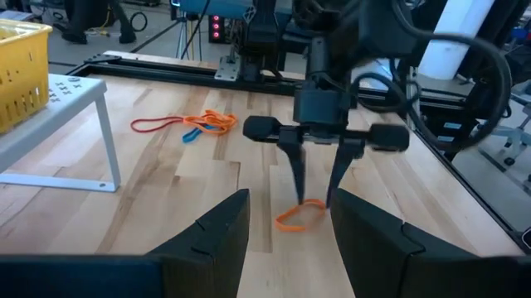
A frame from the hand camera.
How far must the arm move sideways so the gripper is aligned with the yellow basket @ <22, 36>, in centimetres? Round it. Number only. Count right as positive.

-17

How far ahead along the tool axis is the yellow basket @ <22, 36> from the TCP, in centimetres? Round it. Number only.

9

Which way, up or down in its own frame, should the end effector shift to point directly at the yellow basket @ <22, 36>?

up

